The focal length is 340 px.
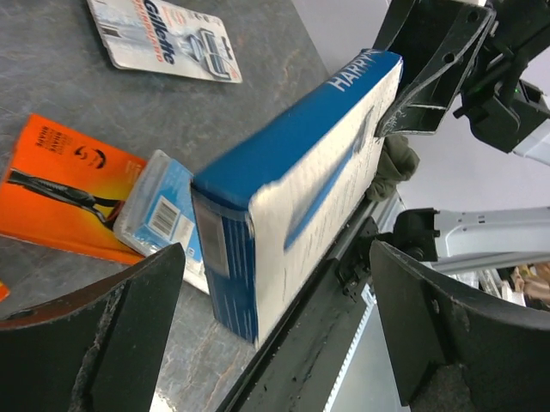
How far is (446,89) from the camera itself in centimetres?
28.2

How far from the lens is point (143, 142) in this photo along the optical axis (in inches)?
14.34

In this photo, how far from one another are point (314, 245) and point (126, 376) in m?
0.136

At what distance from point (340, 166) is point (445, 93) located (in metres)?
0.155

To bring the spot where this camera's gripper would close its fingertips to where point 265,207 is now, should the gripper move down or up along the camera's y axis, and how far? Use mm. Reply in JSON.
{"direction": "up", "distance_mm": 19}

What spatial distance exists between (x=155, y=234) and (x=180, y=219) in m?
0.033

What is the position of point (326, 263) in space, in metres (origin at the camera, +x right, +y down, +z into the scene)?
(0.078, 0.093, 0.561)

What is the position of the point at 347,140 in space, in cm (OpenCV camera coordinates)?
(3.8, -3.8, 18.9)

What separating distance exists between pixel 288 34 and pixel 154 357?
2.298 feet

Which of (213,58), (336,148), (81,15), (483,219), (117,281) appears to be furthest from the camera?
(483,219)

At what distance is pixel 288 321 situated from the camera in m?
0.456

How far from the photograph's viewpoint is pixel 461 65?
0.889 feet

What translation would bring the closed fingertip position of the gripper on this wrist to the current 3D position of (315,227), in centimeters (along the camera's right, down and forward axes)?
(2.3, -0.7, 4.8)

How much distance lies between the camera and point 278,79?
0.605 meters

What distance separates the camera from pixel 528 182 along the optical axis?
2.394 feet

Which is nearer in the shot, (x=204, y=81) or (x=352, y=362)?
(x=204, y=81)

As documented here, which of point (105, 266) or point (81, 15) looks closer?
point (105, 266)

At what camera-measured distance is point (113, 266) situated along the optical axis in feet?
0.998

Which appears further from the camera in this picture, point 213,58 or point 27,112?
point 213,58

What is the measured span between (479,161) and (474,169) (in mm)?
20

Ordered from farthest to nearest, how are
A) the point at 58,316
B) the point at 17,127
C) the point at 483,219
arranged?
the point at 483,219 → the point at 17,127 → the point at 58,316

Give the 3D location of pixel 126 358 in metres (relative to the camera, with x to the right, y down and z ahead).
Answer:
(-0.043, 0.042, 0.093)

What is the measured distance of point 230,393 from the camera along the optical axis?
1.172 ft

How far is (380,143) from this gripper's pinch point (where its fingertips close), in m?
0.170

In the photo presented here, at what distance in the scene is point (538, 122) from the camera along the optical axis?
350 mm

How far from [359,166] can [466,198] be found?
68.7 cm

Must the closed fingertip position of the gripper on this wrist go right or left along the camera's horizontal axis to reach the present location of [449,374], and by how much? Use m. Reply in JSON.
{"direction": "right", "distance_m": 0.042}
